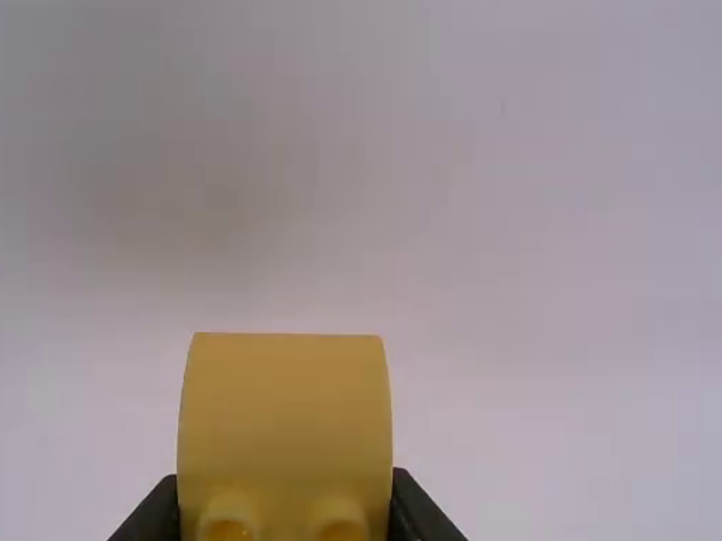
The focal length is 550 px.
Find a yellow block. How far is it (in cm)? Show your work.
Pixel: (283, 444)
Endpoints: (178, 484), (390, 484)
Apparent span = 390 − 178 = 212 px
True span ≈ 3.2 cm
Distance = focal length × true span ÷ apparent span = 550 × 3.2 ÷ 212 = 8.3 cm
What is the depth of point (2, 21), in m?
0.118
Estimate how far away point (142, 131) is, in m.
0.135
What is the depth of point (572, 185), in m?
0.175
